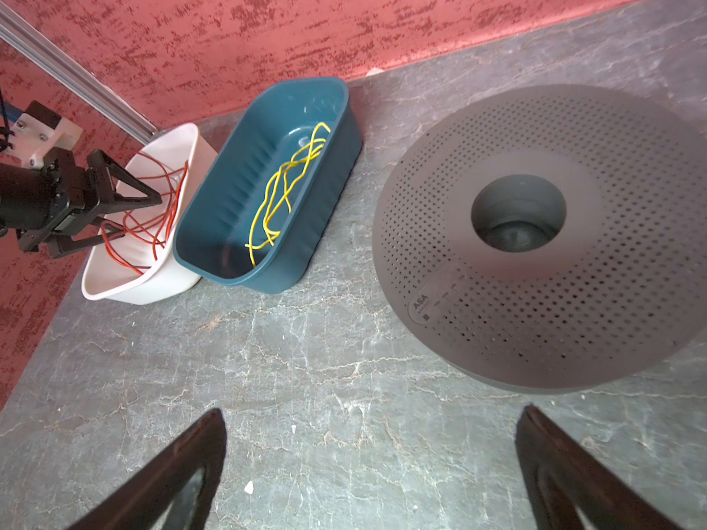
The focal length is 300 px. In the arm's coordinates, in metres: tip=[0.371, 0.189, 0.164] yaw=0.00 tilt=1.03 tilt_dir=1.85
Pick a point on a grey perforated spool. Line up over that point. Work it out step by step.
Grey perforated spool: pixel (564, 315)
Where the gripper would land: (452, 428)
Offset right in the picture ≈ 0.078 m
Offset up in the picture ≈ 0.049 m
Picture right, in the arm's axes = (cos(yaw), sin(yaw)) = (cos(0.00), sin(0.00)) = (1.000, 0.000)
Picture up, in the arm's axes = (-sin(yaw), cos(yaw)) = (0.000, 1.000)
Move = offset right × picture right + offset up × picture up = 0.078 × (1.000, 0.000) + 0.049 × (0.000, 1.000) = (0.078, 0.049) m
New position = tip + move = (0.371, 0.189) + (0.078, 0.049) = (0.449, 0.238) m
Distance to move = √(0.078² + 0.049²) = 0.092 m
Lined up before moving (within 0.02 m)? 0.092 ≥ 0.02, so no
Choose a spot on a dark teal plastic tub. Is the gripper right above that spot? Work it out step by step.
Dark teal plastic tub: pixel (272, 131)
Where the gripper would land: (452, 428)
Offset right in the picture ≈ -0.189 m
Offset up in the picture ≈ 0.344 m
Picture right, in the arm's axes = (cos(yaw), sin(yaw)) = (cos(0.00), sin(0.00)) = (1.000, 0.000)
Picture up, in the arm's axes = (-sin(yaw), cos(yaw)) = (0.000, 1.000)
Move = offset right × picture right + offset up × picture up = -0.189 × (1.000, 0.000) + 0.344 × (0.000, 1.000) = (-0.189, 0.344) m
New position = tip + move = (0.371, 0.189) + (-0.189, 0.344) = (0.182, 0.533) m
Distance to move = √((-0.189)² + 0.344²) = 0.393 m
Lined up (within 0.02 m)? 0.393 ≥ 0.02, so no
